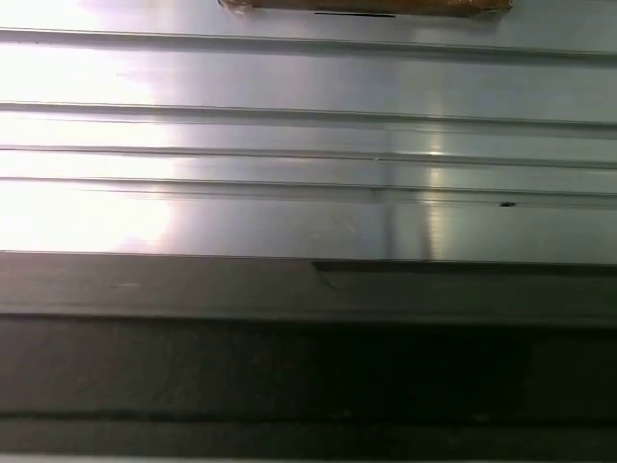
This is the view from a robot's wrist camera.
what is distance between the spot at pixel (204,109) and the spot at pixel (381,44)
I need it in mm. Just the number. 102
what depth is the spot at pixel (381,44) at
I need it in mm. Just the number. 206
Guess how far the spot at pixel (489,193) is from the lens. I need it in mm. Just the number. 221
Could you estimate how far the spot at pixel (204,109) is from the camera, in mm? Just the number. 207
